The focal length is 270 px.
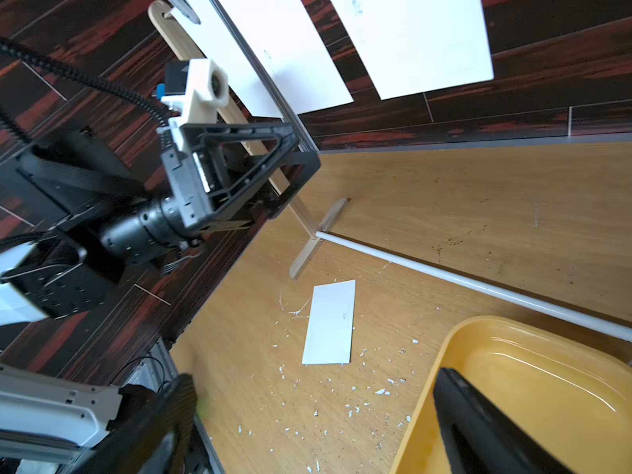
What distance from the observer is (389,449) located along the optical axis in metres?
0.330

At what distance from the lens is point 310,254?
0.617m

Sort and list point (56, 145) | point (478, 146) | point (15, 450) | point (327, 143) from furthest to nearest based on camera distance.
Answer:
1. point (327, 143)
2. point (478, 146)
3. point (15, 450)
4. point (56, 145)

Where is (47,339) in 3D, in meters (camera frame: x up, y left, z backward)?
(-0.223, 0.628, -0.607)

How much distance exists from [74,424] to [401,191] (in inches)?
26.13

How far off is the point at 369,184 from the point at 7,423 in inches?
27.79

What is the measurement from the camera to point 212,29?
0.967 ft

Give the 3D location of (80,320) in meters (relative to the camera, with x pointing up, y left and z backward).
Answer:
(-0.193, 0.581, -0.641)

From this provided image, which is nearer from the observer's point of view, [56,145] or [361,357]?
[56,145]

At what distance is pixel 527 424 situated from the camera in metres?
0.279

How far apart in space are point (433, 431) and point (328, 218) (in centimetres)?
44.0

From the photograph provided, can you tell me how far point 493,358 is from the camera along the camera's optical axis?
1.058 feet

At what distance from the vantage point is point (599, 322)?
291 millimetres

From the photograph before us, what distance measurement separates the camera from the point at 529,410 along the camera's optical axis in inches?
11.15

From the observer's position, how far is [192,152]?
199 mm

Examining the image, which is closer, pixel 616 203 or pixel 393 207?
pixel 616 203

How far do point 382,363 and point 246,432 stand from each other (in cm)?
25.9

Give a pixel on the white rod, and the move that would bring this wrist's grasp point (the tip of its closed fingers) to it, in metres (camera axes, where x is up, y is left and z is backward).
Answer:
(499,292), offset (-0.019, -0.246, -0.266)
